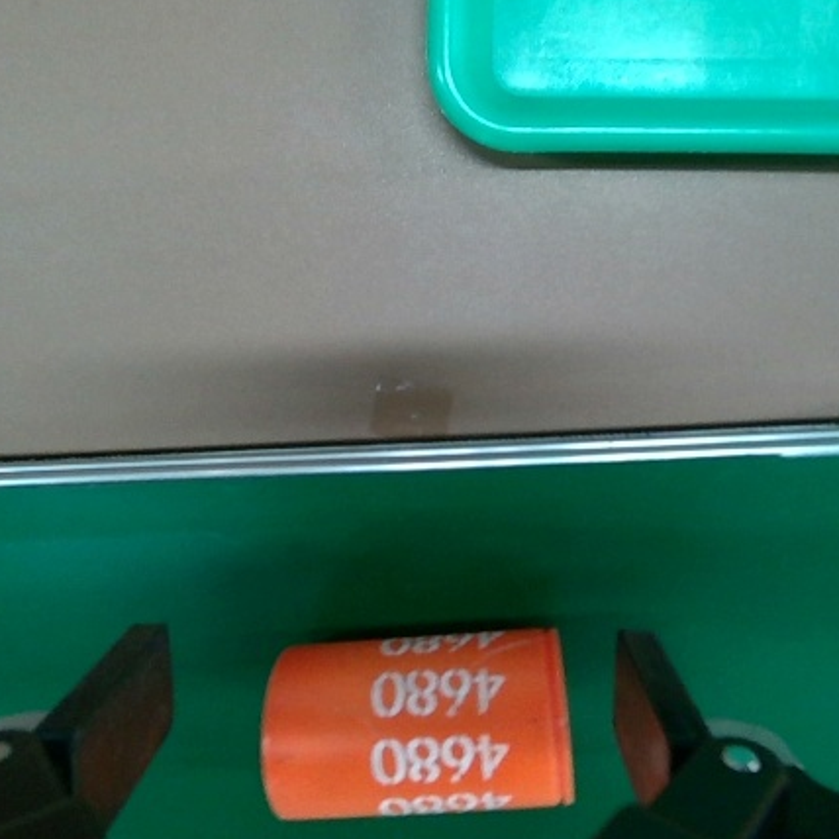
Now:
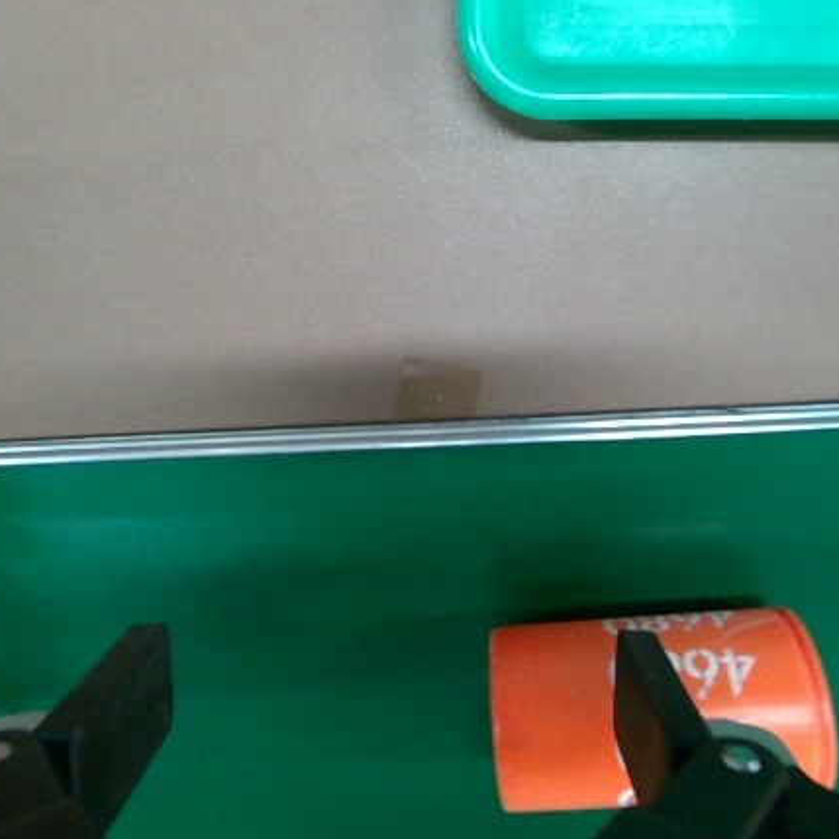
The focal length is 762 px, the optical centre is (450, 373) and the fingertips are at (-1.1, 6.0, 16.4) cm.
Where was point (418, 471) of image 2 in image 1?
[401, 491]
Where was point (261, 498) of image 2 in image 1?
[248, 515]
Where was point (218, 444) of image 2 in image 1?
[204, 464]
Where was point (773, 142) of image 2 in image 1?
[733, 171]
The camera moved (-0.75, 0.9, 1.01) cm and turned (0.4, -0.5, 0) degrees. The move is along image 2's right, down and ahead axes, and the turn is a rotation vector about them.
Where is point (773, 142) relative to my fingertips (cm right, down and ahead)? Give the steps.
Same point in image 1: (733, 171)
Lens distortion: small
With the camera's turn undone = (733, 171) rotated by (-0.4, 0.5, 0) degrees = (740, 176)
Disparity in y = 176 - 142 = 34 px
Pixels from centre = 176 - 373 = -197 px
Depth = (focal length * move down - pixels from centre * move ahead) / disparity = (762 * 0.9 - (-197) * 1.01) / 34 = (685.8 - (-198.97)) / 34 = 884.77 / 34 = 26.0 cm
Right of the camera = (x - centre x) * depth / focal length = (773 - 450) * 26.0 / 762 = 11.0 cm
Down from the camera = (y - centre y) * depth / focal length = (142 - 373) * 26.0 / 762 = -7.9 cm
From the fingertips = (right, down, depth) - fingertips = (11.0, -7.9, 26.0) - (-1.1, 6.0, 16.4) = (12.1, -13.9, 9.6) cm
Between the fingers? no
